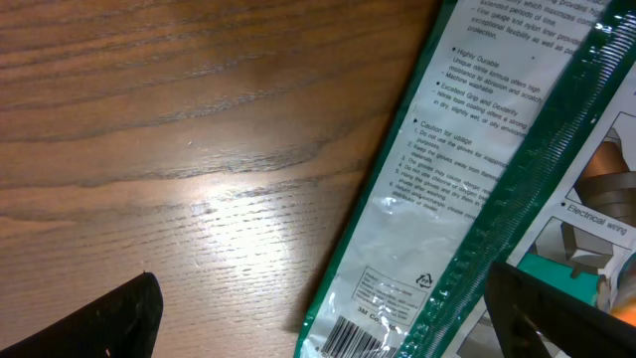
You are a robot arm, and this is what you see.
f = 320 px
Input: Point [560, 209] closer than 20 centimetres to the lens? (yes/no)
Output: Yes.
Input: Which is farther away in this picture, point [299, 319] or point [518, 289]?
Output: Point [299, 319].
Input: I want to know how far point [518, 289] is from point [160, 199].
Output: 16.6 centimetres.
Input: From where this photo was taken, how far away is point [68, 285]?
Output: 19.5 centimetres.
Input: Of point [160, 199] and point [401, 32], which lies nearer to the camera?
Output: Point [401, 32].
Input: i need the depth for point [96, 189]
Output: 17.1 centimetres.
